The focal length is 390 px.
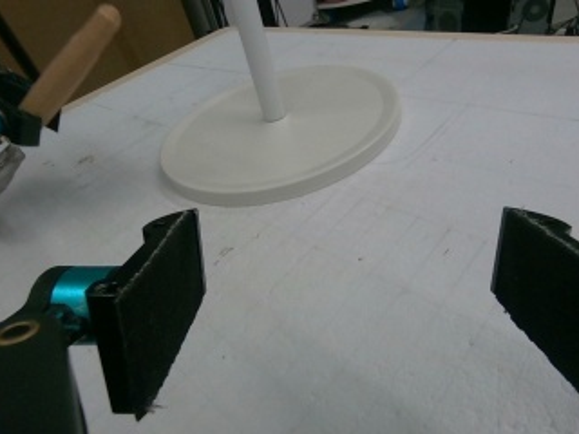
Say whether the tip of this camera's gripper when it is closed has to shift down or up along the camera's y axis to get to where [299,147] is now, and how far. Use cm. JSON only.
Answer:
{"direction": "up", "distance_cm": 5.8}

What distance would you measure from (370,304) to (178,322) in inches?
4.66

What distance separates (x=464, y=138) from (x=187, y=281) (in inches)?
9.43

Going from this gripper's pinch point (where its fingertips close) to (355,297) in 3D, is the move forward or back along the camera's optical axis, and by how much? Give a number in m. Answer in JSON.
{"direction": "forward", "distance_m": 0.080}

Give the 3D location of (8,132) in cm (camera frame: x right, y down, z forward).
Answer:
(-17.8, -5.3, 25.6)

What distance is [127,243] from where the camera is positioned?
0.897 feet

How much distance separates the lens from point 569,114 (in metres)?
0.262

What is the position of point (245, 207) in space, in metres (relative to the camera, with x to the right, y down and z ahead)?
(-0.030, -0.007, 0.271)

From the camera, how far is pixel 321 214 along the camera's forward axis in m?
0.246

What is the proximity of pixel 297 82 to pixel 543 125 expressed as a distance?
0.732 feet

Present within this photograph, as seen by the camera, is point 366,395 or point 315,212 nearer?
point 366,395

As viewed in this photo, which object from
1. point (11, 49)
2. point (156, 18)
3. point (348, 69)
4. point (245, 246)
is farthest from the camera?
point (156, 18)

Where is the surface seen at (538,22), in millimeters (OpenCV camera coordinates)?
(962, -753, 1466)

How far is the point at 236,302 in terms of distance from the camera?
0.209 m

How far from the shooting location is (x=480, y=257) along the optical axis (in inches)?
7.50

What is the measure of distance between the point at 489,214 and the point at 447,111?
0.124 meters

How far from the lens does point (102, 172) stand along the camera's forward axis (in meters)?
0.365

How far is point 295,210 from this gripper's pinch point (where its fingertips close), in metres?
0.144

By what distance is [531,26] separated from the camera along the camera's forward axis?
1.480 m

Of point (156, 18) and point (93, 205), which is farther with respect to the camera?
point (156, 18)

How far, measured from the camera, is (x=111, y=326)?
66 millimetres

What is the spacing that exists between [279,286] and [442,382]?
3.62 inches

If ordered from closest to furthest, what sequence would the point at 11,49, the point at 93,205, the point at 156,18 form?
the point at 93,205 < the point at 11,49 < the point at 156,18

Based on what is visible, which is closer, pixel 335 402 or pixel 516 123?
pixel 335 402

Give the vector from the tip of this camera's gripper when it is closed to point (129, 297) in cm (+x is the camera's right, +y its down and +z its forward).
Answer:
(-4.1, 0.7, -4.3)

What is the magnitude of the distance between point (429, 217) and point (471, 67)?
8.20 inches

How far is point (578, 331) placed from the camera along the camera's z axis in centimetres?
7.1
